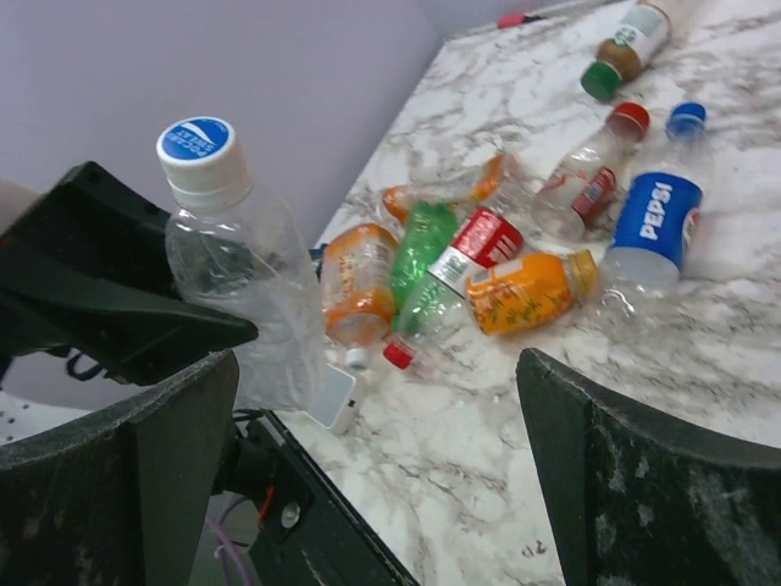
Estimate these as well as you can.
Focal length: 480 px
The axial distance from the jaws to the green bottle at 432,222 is 35.0 centimetres.
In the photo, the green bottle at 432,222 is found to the right of the gripper.
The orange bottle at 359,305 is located 41.4 centimetres from the end effector's fingertips.
